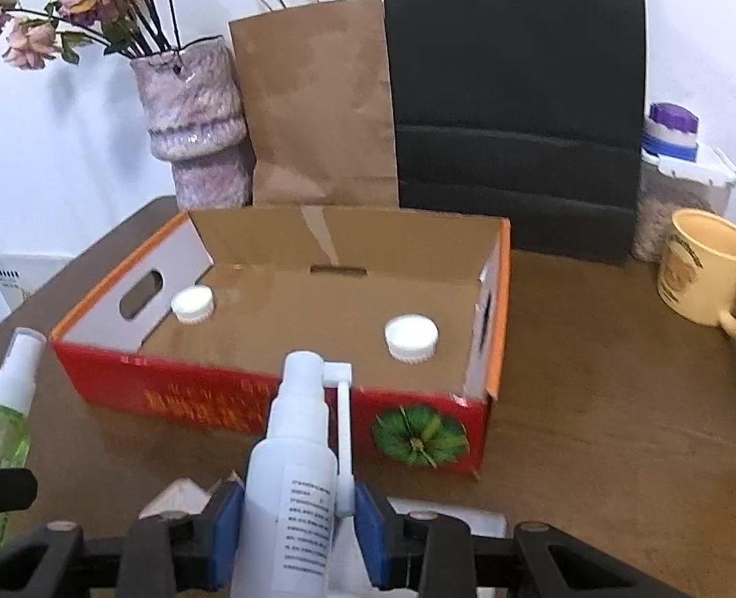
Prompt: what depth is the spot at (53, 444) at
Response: Roughly 14 inches

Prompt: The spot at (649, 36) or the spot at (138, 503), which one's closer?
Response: The spot at (138, 503)

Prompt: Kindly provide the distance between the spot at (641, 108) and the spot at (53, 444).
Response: Roughly 24 inches

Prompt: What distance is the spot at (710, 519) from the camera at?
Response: Roughly 10 inches

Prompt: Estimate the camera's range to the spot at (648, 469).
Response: Roughly 12 inches

